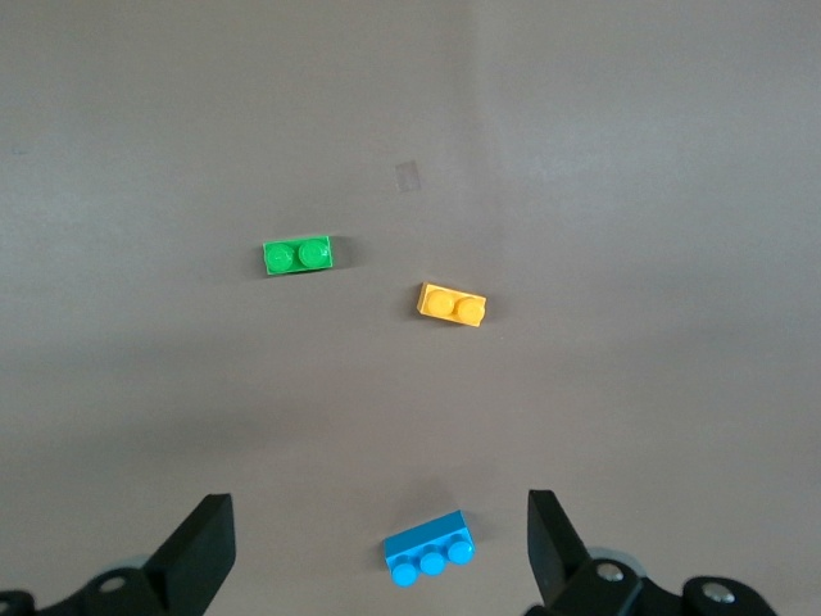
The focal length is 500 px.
Reading the image line by line, starting at the top like a page of text, which of the block at (440, 542) or the green two-stud brick at (303, 253) comes later?
Answer:
the block
Scanning the image like a line of English text, which would you come to first, the block at (440, 542) or the green two-stud brick at (303, 253)?
Answer:
the green two-stud brick
Which sideways nudge to the block at (440, 542) is the risky one with the green two-stud brick at (303, 253) nearby, left or right from the camera's view?
Answer:
left
